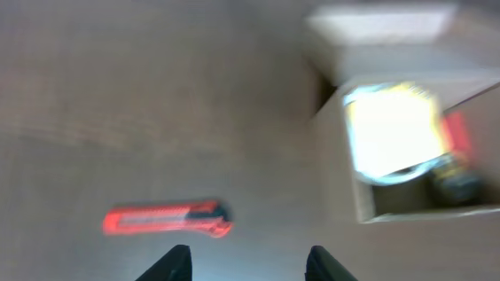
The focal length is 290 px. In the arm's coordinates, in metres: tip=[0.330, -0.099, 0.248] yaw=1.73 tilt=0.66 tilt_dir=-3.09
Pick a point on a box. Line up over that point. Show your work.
Box: at (422, 204)
Going straight down, the gripper lands at: (227, 231)
Error right in the picture: about 0.250 m
Error up in the picture: about 0.034 m
Picture right, in the arm's axes = (cos(yaw), sin(yaw)) = (cos(1.73), sin(1.73)) = (-0.159, 0.987)
Picture up, in the arm's axes = (-sin(yaw), cos(yaw)) = (-0.987, -0.159)
Move = error right * picture right + error up * picture up = 0.250 * (-0.159, 0.987) + 0.034 * (-0.987, -0.159) = (-0.073, 0.241) m
Goal = tip + move = (0.330, -0.099) + (-0.073, 0.241) = (0.257, 0.142) m
Distance to move = sqrt((-0.073)^2 + 0.241^2) = 0.252 m
Lined up before the move (within 0.02 m)? 0.252 >= 0.02, so no
